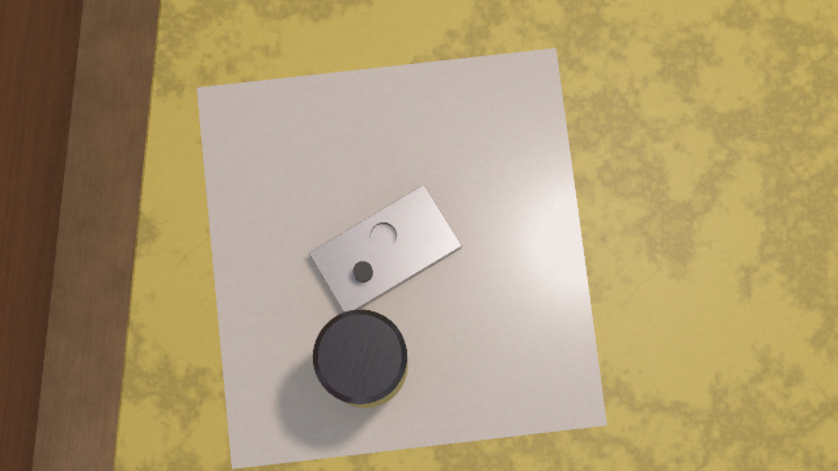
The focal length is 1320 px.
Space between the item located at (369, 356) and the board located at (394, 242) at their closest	0.8cm
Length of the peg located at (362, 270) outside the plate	1.4cm
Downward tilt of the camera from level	81°
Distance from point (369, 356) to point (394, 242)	15.1cm
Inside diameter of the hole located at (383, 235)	2.1cm
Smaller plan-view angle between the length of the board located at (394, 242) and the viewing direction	57°
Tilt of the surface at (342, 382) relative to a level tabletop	0°
